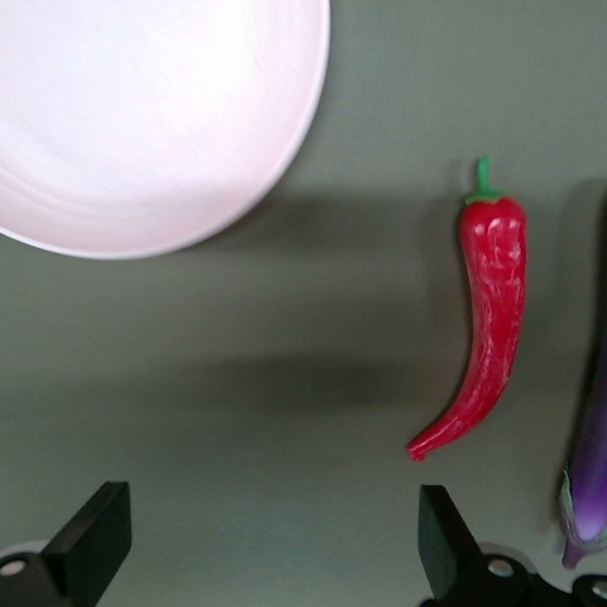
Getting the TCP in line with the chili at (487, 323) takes 104 mm right and 47 mm up.
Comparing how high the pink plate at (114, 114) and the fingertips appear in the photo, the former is higher.
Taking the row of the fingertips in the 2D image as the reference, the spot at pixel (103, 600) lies below it.
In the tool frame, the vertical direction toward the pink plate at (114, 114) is up.
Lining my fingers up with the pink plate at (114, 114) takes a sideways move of 78 mm left.
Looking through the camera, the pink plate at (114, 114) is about 223 mm away.
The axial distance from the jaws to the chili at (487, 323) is 95 mm.
